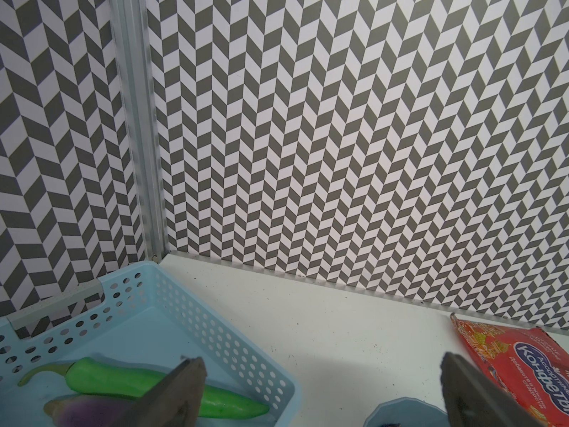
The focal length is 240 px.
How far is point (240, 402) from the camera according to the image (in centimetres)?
29.0

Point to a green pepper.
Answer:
[150,384]

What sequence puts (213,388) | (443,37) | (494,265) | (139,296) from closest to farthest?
(213,388) < (443,37) < (139,296) < (494,265)

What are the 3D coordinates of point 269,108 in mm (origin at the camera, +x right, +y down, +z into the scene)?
(-22, -162, 404)

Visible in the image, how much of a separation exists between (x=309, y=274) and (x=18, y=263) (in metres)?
0.458

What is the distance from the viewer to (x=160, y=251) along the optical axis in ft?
1.783

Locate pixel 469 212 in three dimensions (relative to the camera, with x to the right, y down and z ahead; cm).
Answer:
(36.1, -0.1, 44.4)

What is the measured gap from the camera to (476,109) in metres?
0.367

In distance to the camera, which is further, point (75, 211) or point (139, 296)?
point (139, 296)

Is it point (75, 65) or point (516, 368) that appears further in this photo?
point (516, 368)

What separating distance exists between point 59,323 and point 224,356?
21.9cm

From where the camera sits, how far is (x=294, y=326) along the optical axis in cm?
43.6

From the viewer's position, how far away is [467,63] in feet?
1.125

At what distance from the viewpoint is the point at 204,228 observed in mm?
526

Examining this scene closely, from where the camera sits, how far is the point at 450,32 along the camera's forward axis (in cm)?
33.1

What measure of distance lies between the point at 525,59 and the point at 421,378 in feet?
1.628

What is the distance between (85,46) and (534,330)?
91.6cm

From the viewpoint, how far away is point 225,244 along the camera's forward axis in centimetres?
53.7
